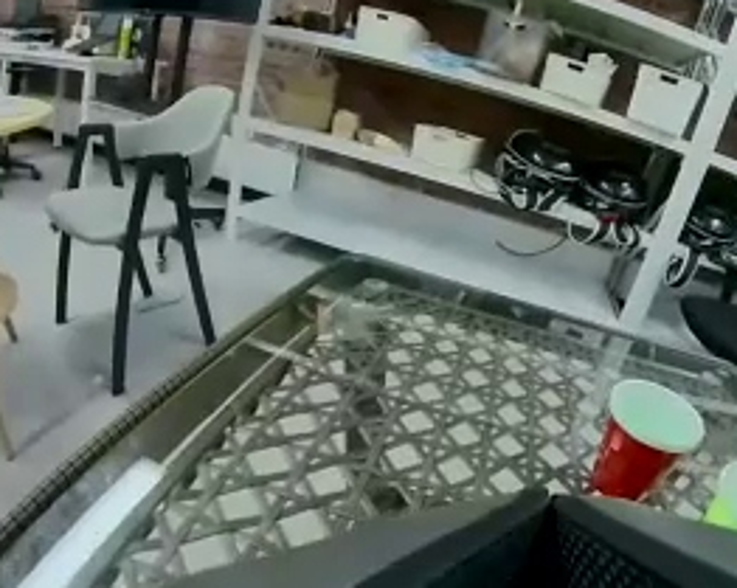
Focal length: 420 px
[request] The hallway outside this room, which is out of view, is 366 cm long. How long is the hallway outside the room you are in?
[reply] 366 cm
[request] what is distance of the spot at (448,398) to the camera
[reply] 39.7 centimetres.
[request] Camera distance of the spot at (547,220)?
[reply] 222.4 centimetres.
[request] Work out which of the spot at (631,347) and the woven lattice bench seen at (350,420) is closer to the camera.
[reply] The woven lattice bench seen at (350,420).
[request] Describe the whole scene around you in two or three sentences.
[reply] A glass-topped table with a woven lattice pattern fills the foreground, with a red cup standing on it near a dark object at the bottom edge. Behind it, a white shelving unit holds pale bins and some black gear with cables, against a brick wall. To the left, a light chair with black legs stands on a grey floor, with desks farther back.
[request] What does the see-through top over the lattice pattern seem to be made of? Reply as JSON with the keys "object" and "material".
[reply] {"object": "see-through table top", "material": "glass"}
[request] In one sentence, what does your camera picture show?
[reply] It shows an indoor room viewed from over a glass-topped lattice table, with shelves of storage bins and equipment in the background and a chair off to the side.
